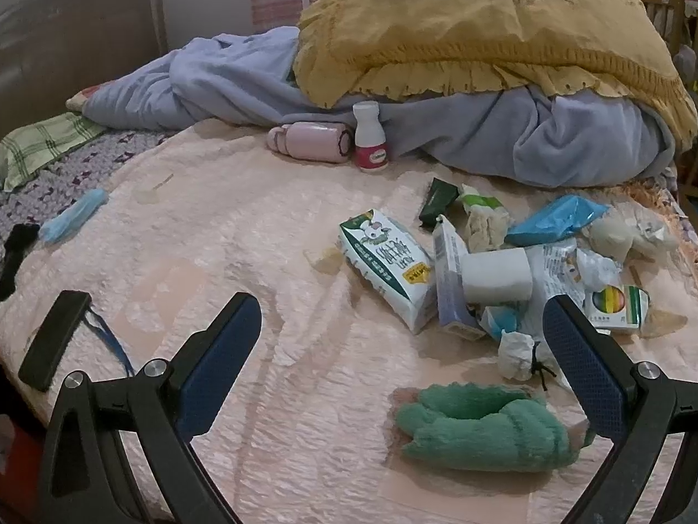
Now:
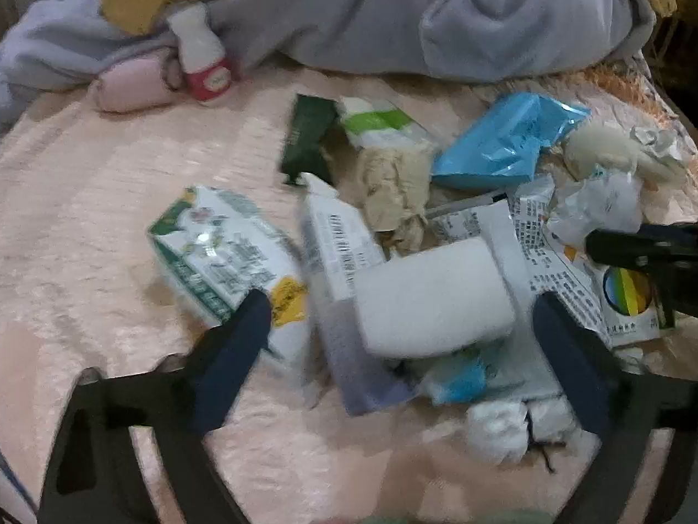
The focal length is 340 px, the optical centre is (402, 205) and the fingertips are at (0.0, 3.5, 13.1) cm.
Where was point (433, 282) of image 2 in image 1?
[499, 266]
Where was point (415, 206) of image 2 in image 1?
[495, 244]
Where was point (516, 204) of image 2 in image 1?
[549, 250]
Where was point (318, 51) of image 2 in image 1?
[449, 154]
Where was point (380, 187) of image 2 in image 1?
[478, 230]
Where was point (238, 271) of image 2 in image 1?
[394, 254]
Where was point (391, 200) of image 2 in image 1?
[483, 238]
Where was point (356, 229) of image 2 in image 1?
[462, 248]
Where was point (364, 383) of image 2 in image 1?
[455, 309]
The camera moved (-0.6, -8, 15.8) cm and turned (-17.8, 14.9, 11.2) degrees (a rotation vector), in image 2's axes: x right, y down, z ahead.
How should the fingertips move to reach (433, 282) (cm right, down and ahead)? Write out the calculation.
In image 1: (499, 266)
Lens distortion: small
With the camera's turn undone = (499, 266) rotated by (17.8, -14.9, -11.2) degrees = (407, 148)
Disparity in y = 148 - 282 = -134 px
Pixels from centre = 148 - 205 = -57 px
Depth = (focal length · move down - pixels from centre · move ahead) / disparity = (340 · (-8) - (-57) · 15.8) / (-134) = (-2720 - (-900.6)) / (-134) = -1819.4 / (-134) = 13.6 cm
Right of the camera = (x - centre x) · depth / focal length = (433 - 402) · 13.6 / 340 = 1.2 cm
Down from the camera = (y - centre y) · depth / focal length = (282 - 205) · 13.6 / 340 = 3.1 cm
Offset = (right, down, depth) - fingertips = (1.2, 3.1, 13.6) - (0.0, 3.5, 13.1) = (1.2, -0.4, 0.5) cm
Between the fingers? maybe
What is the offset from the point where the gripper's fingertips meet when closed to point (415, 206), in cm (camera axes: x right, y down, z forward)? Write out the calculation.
In image 1: (495, 244)
Lens distortion: small
With the camera's turn undone = (495, 244) rotated by (17.8, -14.9, -11.2) degrees = (400, 128)
Disparity in y = 128 - 206 = -78 px
Pixels from centre = 128 - 205 = -77 px
Depth = (focal length · move down - pixels from centre · move ahead) / disparity = (340 · (-8) - (-77) · 15.8) / (-78) = (-2720 - (-1216.6)) / (-78) = -1503.4 / (-78) = 19.3 cm
Right of the camera = (x - centre x) · depth / focal length = (415 - 402) · 19.3 / 340 = 0.7 cm
Down from the camera = (y - centre y) · depth / focal length = (206 - 205) · 19.3 / 340 = 0.1 cm
Offset = (right, down, depth) - fingertips = (0.7, 0.1, 19.3) - (0.0, 3.5, 13.1) = (0.7, -3.4, 6.2) cm
Between the fingers? no
